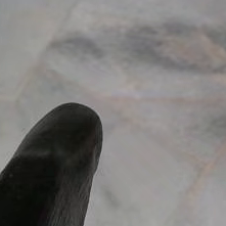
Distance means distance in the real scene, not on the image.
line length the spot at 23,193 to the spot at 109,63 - 59.6 cm.
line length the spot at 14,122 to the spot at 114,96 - 16.8 cm.
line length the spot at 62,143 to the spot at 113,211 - 59.9 cm.
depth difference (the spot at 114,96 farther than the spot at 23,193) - 59.0 cm.
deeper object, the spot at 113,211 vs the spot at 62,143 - The spot at 113,211.
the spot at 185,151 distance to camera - 63.3 cm.
